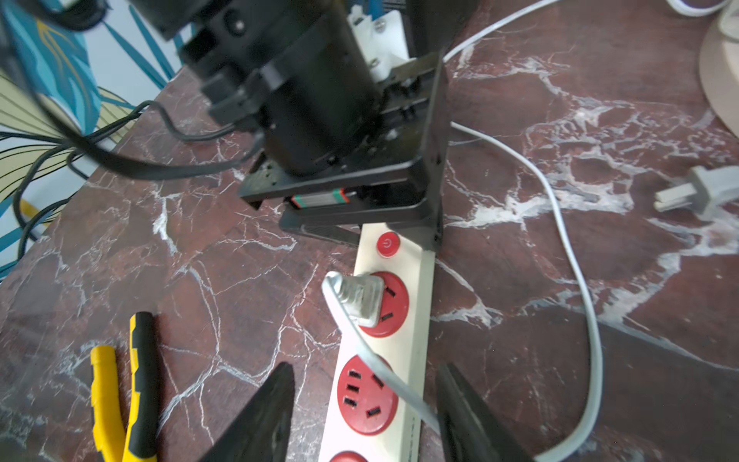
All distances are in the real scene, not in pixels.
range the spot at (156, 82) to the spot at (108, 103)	8.4 centimetres
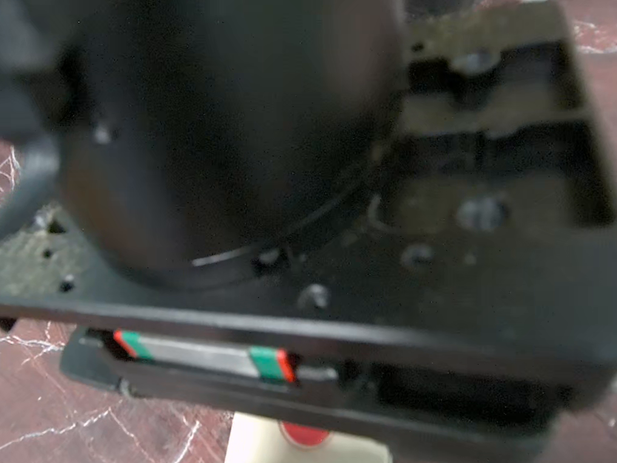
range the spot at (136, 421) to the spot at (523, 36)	16.1 centimetres
